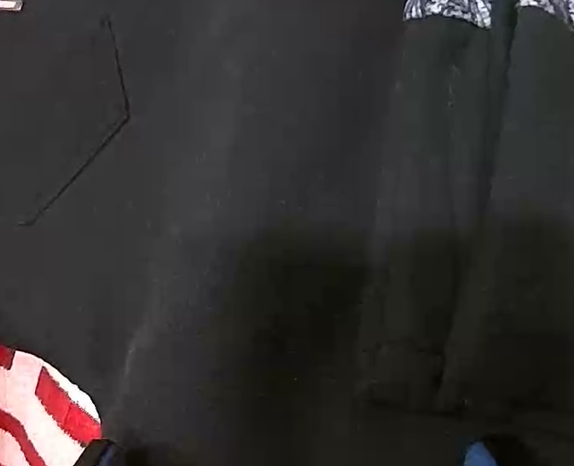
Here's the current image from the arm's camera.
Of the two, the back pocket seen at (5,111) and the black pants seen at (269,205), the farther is the back pocket.
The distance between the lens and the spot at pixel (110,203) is 17 cm.
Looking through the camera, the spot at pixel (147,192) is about 16 cm away.
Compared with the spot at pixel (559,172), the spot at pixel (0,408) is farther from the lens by 4 cm.
